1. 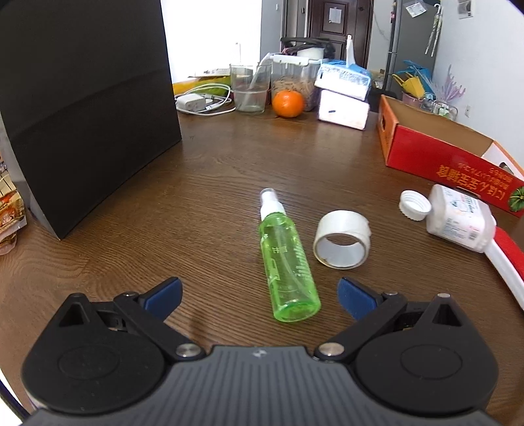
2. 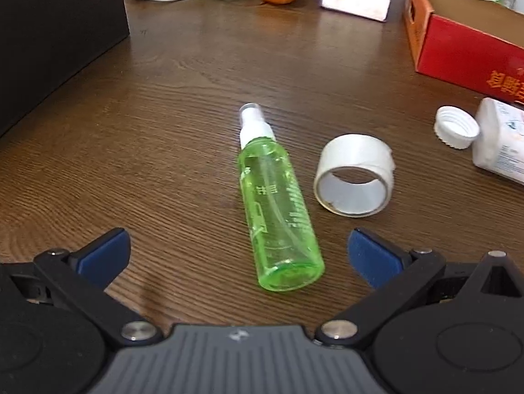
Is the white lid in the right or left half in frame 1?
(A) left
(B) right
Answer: (B)
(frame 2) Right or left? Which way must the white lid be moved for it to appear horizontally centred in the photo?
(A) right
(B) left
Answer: (B)
